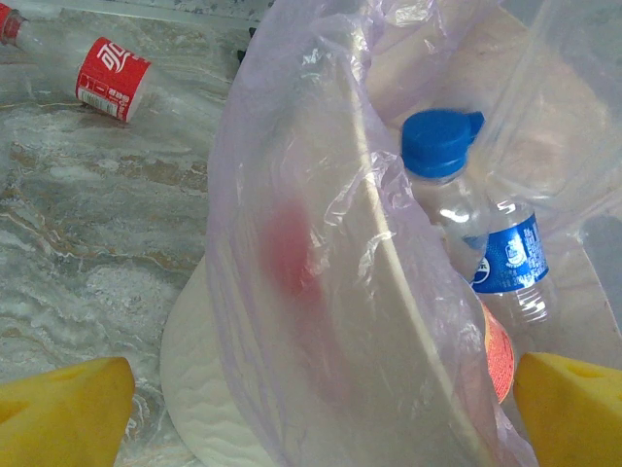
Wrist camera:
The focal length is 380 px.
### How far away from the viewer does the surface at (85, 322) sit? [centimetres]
Roughly 29.9 cm from the viewpoint.

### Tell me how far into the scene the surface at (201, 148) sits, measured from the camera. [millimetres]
It's roughly 423 mm from the lens.

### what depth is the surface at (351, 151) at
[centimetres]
The surface at (351, 151) sits about 8.1 cm away.

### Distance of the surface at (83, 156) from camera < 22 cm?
no

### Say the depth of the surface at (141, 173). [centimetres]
37.4 cm or so.

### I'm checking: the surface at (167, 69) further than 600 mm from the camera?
no

